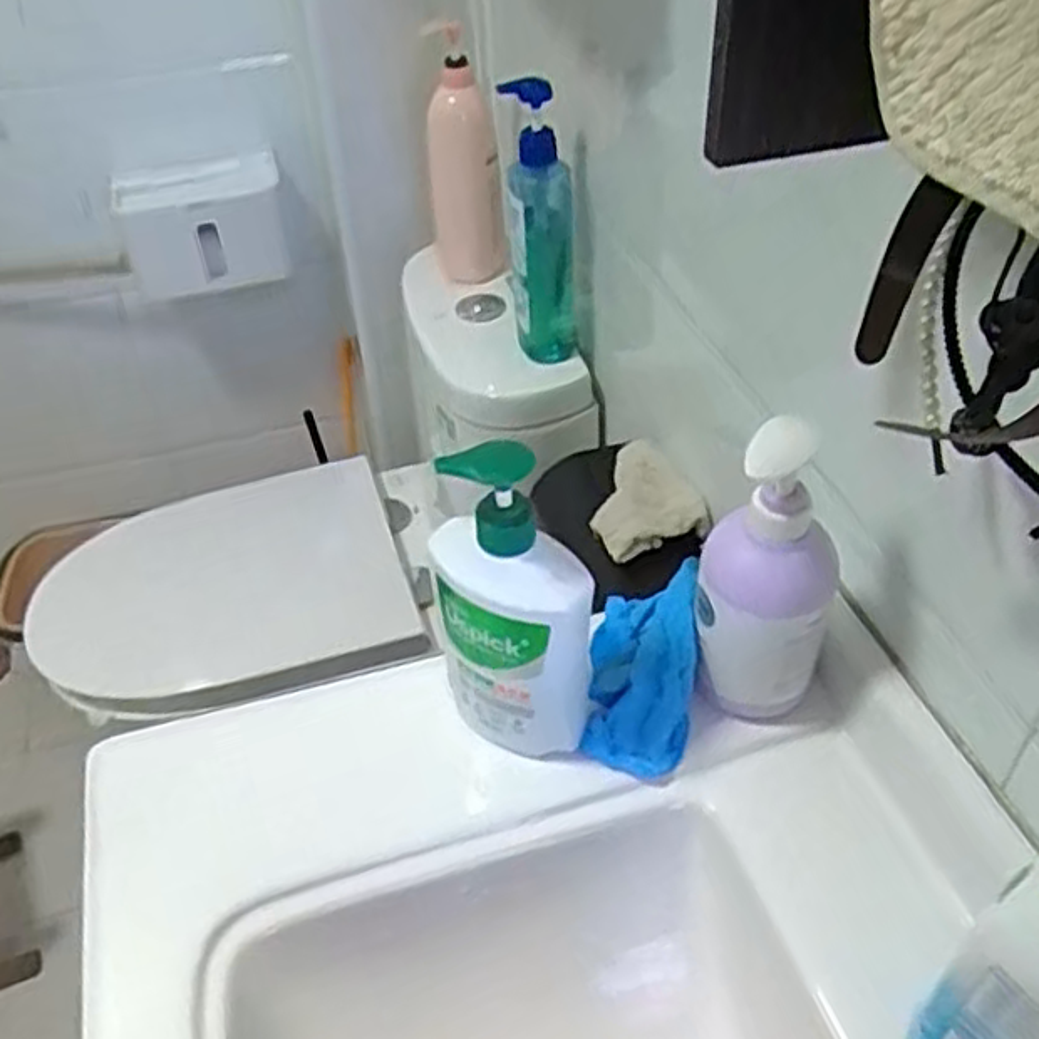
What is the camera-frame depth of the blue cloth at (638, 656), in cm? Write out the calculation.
Edges: (686, 560), (663, 778)
Actual span across the line of sight ≈ 13.4 cm
Span in pixels = √((686 − 663)² + (778 − 560)²) = 219 px
Focal length ≈ 990 px
Depth = focal length × actual span ÷ span in pixels = 990 × 13.4 ÷ 219 = 60.6 cm
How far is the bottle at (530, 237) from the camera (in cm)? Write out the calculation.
Edges: (528, 76), (552, 363)
Actual span across the line of sight ≈ 28.5 cm
Span in pixels = √((552 − 528)² + (363 − 76)²) = 288 px
Depth = focal length × actual span ÷ span in pixels = 990 × 28.5 ÷ 288 = 98.0 cm
